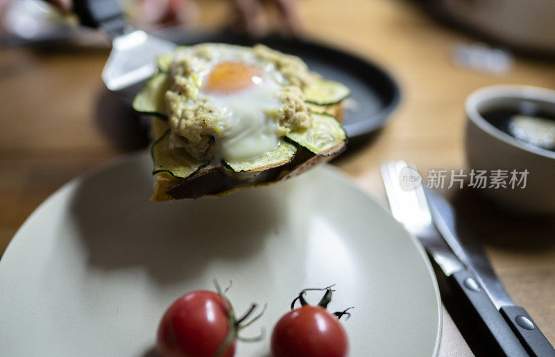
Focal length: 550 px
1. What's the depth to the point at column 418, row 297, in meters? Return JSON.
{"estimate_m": 0.26}
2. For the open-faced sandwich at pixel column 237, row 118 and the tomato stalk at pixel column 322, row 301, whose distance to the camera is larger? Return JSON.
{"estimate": "open-faced sandwich"}
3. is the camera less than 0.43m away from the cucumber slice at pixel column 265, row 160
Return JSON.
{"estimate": true}
